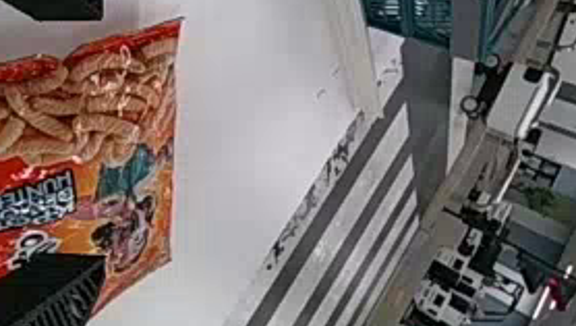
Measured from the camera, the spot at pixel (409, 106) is 3.6 meters away.
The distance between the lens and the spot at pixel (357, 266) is 4.5 meters.
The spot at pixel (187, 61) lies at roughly 0.4 meters from the camera.
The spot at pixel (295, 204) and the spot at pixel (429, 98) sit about 3.6 meters from each other.
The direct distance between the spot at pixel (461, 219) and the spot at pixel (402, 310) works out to 1.8 meters.
